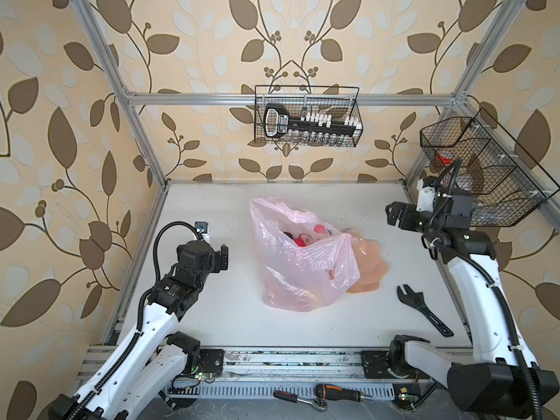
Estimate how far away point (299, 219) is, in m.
0.70
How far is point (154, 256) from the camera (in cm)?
64.3
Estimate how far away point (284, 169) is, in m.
1.21
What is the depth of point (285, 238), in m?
0.73
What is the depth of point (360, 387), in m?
0.72
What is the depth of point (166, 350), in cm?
63.2
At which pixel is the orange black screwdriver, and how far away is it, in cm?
(323, 390), 68.6 cm
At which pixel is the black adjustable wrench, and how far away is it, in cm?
(409, 298), 87.2 cm
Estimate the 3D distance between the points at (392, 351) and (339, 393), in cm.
18.2
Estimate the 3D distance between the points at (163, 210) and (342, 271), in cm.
81.3
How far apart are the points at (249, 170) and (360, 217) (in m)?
0.54
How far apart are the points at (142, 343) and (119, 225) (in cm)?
60.4
